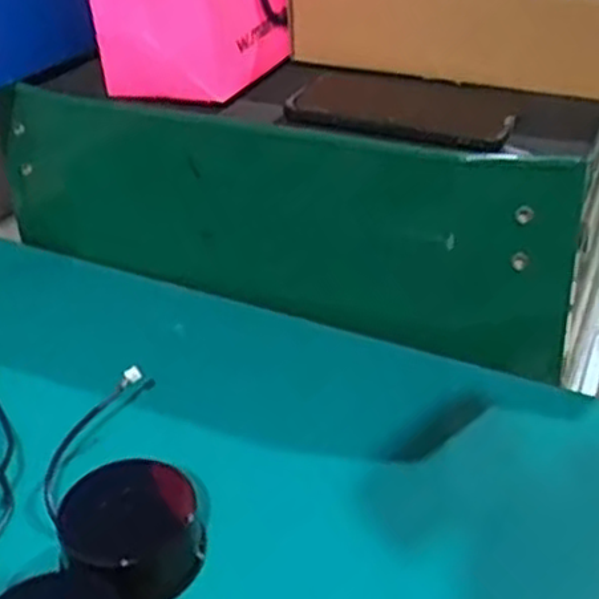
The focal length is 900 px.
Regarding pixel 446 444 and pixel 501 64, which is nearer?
pixel 446 444

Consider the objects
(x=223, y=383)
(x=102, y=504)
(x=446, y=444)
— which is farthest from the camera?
(x=223, y=383)

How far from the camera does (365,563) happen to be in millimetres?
499

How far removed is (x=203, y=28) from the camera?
61.6 centimetres

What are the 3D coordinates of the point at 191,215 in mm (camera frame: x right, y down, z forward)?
(-83, -65, 704)

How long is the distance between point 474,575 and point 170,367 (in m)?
0.245

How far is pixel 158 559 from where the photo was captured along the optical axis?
47.8cm

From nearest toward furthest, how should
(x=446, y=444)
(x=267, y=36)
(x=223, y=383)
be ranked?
(x=446, y=444) → (x=223, y=383) → (x=267, y=36)

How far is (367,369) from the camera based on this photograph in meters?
0.613

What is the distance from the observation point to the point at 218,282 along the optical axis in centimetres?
75.0

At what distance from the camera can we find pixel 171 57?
0.640 m

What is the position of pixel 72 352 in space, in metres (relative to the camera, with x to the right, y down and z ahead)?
(-0.156, 0.036, 0.637)

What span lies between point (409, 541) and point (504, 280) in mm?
192

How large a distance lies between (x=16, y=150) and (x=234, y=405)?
309 mm

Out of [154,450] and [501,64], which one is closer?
[154,450]

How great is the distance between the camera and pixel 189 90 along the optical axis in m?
0.648

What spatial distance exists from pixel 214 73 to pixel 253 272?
0.532 feet

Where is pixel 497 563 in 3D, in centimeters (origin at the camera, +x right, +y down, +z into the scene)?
(10.5, 13.9, 49.1)

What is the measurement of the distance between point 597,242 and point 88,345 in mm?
741

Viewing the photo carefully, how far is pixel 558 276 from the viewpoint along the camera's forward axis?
599 mm

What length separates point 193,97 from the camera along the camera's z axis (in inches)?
25.56

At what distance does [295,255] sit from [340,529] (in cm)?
23.0

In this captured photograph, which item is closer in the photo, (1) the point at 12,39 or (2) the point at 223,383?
(2) the point at 223,383
